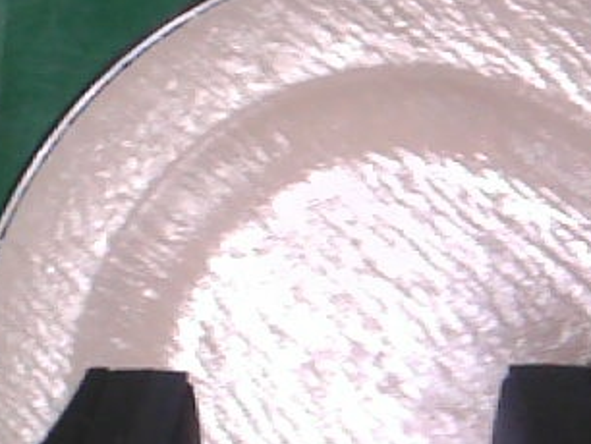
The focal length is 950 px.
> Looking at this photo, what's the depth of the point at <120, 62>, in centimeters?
It's 25.2 centimeters away.
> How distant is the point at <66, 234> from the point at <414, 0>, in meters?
Looks like 0.112 meters.
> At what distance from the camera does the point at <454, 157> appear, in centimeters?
Estimated at 23.5 centimeters.
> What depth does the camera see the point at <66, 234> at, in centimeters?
Roughly 26.0 centimeters from the viewpoint.
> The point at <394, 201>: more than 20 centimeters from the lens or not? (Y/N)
Y
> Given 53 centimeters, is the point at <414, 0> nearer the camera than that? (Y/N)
Y
